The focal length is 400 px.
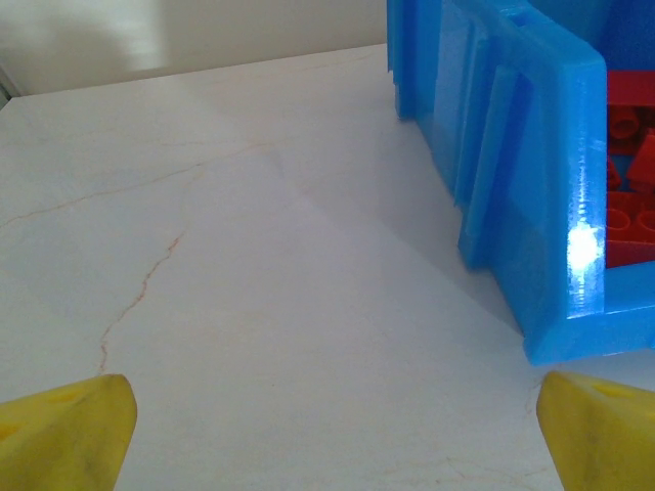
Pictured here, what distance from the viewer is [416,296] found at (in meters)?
0.188

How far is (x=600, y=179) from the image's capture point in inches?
4.05

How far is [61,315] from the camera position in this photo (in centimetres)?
20.3

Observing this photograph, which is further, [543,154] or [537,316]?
[537,316]

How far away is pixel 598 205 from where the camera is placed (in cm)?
10.5

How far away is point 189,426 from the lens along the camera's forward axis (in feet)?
0.522

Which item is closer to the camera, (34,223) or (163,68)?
(34,223)

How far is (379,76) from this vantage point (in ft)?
1.098

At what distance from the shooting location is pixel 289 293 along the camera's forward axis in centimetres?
19.7

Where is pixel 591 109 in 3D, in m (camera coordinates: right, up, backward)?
(0.064, 0.033, -0.097)

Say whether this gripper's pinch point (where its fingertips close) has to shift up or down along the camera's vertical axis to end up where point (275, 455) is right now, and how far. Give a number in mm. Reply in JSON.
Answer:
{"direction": "down", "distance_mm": 43}

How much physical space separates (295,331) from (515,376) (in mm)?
93

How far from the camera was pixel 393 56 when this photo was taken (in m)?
0.251

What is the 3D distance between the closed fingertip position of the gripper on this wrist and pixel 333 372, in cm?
7.6

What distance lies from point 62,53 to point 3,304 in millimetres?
296

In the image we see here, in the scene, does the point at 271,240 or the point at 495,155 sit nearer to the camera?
the point at 495,155

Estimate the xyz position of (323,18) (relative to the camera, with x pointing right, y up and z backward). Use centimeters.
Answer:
(-0.4, 22.0, -38.9)

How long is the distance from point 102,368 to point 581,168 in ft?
0.654

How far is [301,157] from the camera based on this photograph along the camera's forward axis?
10.67 inches

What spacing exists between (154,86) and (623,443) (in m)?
0.409

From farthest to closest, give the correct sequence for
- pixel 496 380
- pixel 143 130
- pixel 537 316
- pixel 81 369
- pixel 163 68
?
pixel 163 68 → pixel 143 130 → pixel 81 369 → pixel 496 380 → pixel 537 316

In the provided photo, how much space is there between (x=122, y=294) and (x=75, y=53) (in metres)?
0.315

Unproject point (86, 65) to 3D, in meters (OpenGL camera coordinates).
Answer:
(-0.243, 0.180, -0.400)

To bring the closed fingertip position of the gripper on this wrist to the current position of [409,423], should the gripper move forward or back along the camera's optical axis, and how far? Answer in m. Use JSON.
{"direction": "forward", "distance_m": 0.057}

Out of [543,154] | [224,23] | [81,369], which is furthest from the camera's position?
[224,23]

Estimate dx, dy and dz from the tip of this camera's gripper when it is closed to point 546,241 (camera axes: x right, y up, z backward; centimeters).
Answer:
(6.2, 3.6, -2.4)

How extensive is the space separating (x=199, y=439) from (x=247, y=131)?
0.710 ft
